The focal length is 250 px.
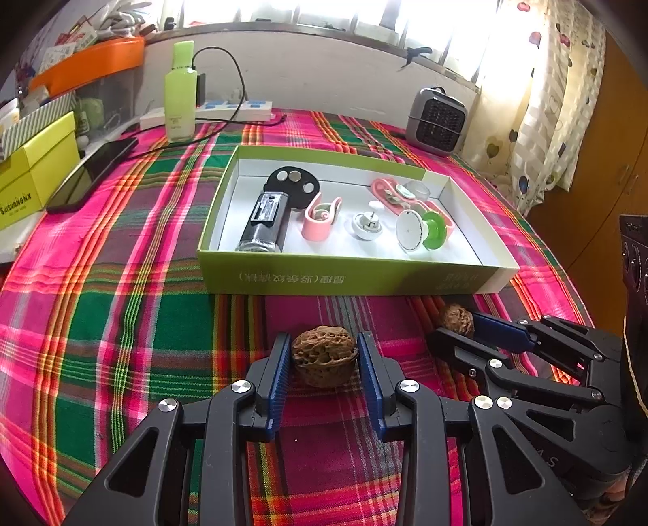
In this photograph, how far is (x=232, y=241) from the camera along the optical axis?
0.17m

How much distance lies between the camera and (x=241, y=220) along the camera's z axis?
7.29 inches

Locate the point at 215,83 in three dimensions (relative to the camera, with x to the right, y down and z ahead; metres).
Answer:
(-0.257, -0.457, 0.421)

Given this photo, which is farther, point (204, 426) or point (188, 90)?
point (188, 90)

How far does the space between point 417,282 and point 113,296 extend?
20.4cm

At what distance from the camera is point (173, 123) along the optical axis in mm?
252

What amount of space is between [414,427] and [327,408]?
6.2 centimetres

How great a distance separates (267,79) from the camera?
449mm

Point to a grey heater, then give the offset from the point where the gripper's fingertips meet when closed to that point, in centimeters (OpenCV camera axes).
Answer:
[437,121], offset (21.9, -33.1, 24.9)

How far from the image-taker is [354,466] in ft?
0.31

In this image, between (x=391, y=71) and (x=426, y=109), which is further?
(x=391, y=71)

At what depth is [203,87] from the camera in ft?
1.05

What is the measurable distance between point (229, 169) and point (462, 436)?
0.22m

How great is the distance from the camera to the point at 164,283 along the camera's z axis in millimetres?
137

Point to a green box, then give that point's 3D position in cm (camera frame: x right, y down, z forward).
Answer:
[284,279], at (-2.2, 0.3, 13.8)

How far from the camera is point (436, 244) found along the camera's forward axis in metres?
0.20

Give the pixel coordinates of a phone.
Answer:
[93, 174]

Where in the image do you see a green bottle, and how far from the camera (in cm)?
(180,93), 22.7 cm

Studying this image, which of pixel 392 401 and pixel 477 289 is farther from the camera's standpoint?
pixel 477 289

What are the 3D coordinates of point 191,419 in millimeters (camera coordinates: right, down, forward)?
(-43, 47, 62)

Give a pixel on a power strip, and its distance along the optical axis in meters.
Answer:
(231, 111), 0.337 meters

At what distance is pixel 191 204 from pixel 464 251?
0.855 ft
